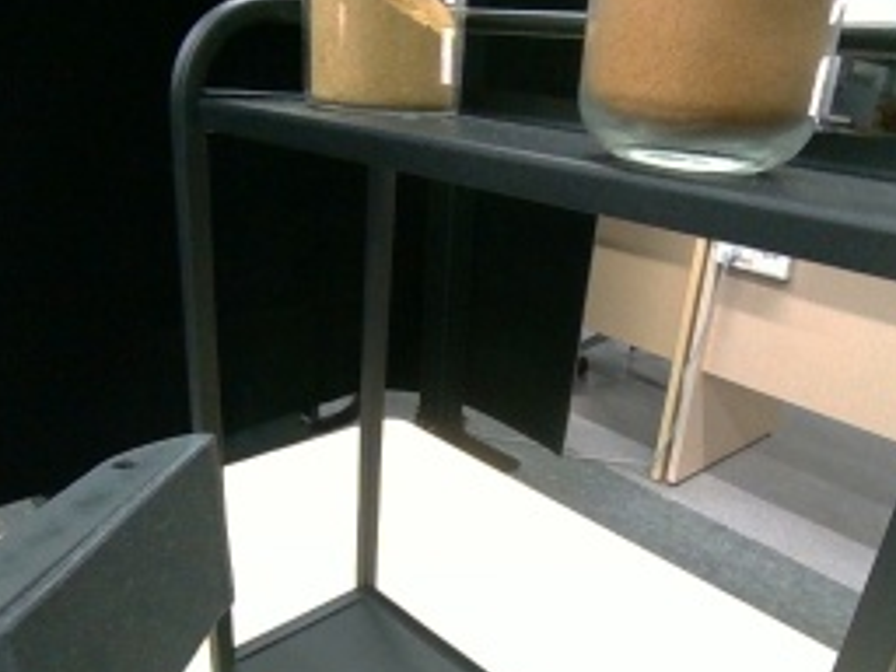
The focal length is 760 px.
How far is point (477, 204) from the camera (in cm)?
142.4
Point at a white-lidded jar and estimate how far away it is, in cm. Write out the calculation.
Position in the image: (708, 71)
Edges: (582, 82), (820, 82)
Size in pixels = 820 - 582 = 238 px
True size ≈ 4.7 cm
Depth = focal length × true size / size in pixels = 760 × 4.7 / 238 = 15.0 cm
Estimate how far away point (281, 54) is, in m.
1.130
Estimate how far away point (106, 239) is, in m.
1.117
